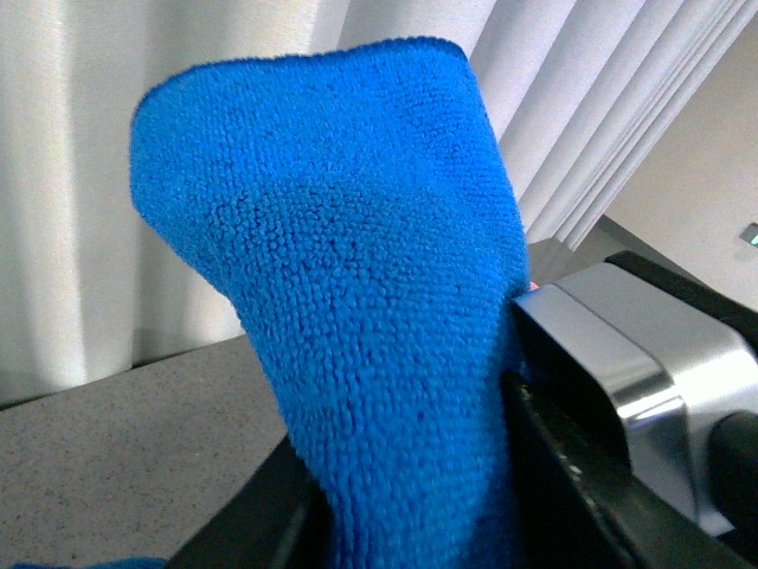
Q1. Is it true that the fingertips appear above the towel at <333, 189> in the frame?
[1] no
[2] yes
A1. 1

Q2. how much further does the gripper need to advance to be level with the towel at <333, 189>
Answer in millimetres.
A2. 14 millimeters.

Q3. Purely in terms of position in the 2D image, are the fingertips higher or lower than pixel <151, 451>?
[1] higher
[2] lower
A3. 1

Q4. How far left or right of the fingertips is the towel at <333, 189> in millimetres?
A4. Left: 18 millimeters.

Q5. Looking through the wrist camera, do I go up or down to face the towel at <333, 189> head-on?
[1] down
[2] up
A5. 2

